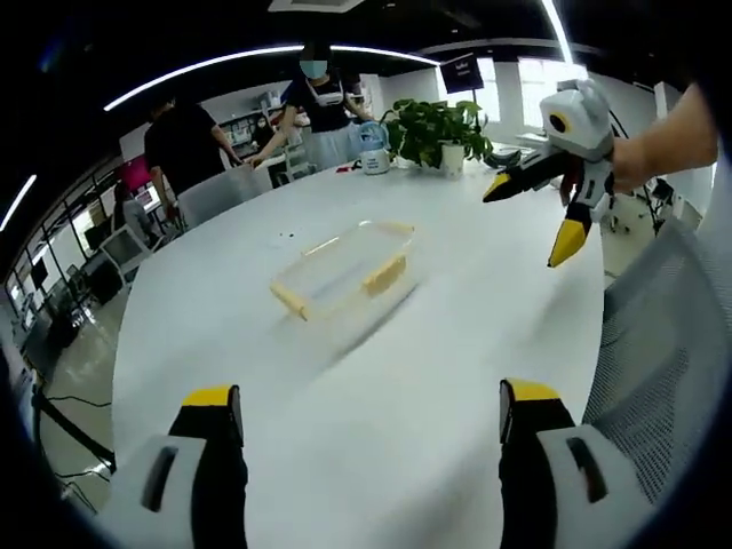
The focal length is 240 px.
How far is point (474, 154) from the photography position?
708 mm

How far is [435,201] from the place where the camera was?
0.569 m

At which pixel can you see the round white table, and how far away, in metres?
[378,378], 0.222 metres

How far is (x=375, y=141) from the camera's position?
814 mm

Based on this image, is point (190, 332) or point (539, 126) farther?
point (539, 126)

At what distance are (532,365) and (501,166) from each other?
89.1 centimetres

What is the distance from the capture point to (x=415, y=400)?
7.72 inches

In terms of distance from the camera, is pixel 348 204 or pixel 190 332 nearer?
pixel 190 332

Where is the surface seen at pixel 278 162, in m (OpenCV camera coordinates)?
(-1.150, -1.384, 2.635)

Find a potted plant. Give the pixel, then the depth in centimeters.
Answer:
[435,120], 63.5 centimeters

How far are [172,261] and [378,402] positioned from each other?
29.89 inches

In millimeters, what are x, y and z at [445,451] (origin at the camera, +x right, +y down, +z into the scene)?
(61, 144, 151)

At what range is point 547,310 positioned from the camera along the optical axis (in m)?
0.245

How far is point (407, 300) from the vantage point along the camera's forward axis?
0.305 meters

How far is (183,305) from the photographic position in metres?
0.369

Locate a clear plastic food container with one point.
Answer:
(343, 269)

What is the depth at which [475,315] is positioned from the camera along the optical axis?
0.266 m

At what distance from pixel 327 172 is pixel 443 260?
3.078ft

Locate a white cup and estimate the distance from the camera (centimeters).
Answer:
[374, 160], 84.5 centimeters

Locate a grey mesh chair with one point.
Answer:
(663, 343)

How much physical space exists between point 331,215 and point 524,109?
5518 mm

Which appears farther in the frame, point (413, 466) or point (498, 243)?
point (498, 243)
